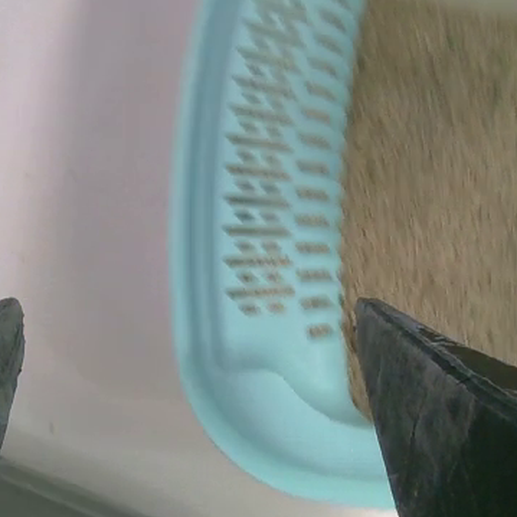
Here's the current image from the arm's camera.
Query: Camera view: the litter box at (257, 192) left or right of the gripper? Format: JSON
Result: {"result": "right"}
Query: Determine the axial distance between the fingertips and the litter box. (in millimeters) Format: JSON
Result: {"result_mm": 105}
